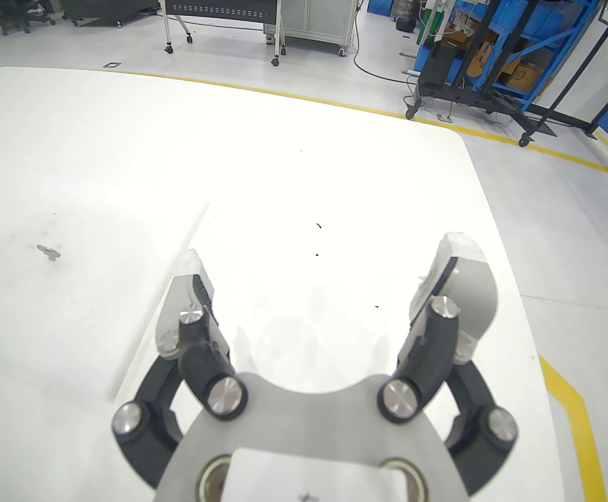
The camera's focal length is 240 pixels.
Q1. The point at (529, 262) vs the point at (385, 104), which is nearer the lens?
A1. The point at (529, 262)

Q2. The point at (434, 121) vs the point at (124, 3), which is nearer the lens?
A2. The point at (434, 121)

Q3. The point at (369, 90) vs the point at (474, 139), which is nearer the lens?
A3. The point at (474, 139)

Q4. depth from camera for the point at (340, 69)
A4. 7.2 feet

